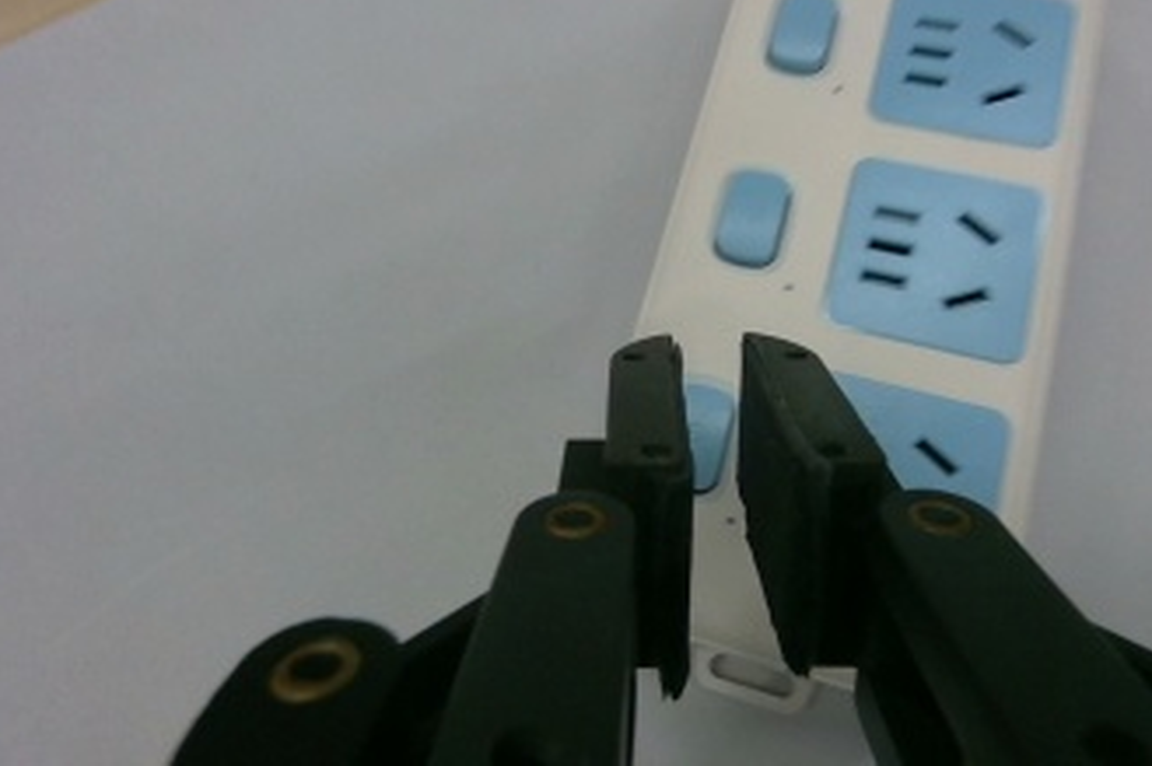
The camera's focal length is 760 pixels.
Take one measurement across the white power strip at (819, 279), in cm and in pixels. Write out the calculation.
Physical size ≈ 6.9 cm
Edges: (660, 256), (1054, 315)
Size in pixels = √((1054 - 660)² + (315 - 256)²) = 398 px
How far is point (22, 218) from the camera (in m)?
0.200
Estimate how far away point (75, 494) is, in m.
0.175
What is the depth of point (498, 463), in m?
0.165
